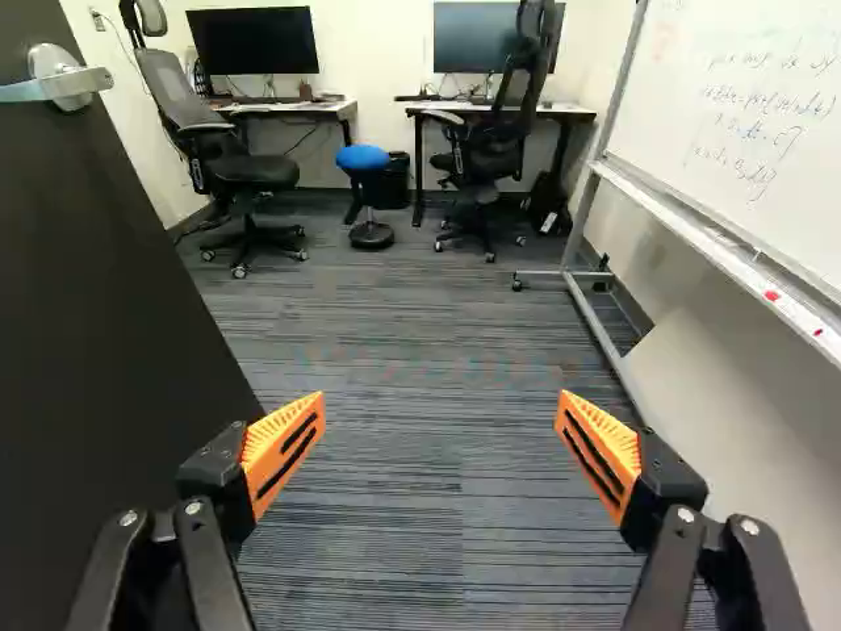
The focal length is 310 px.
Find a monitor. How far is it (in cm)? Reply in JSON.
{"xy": [270, 40], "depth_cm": 204.0}
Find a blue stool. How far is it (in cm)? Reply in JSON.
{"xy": [363, 163], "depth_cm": 179.7}
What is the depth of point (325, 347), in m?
1.44
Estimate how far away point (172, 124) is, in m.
1.50
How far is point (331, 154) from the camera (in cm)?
273.3
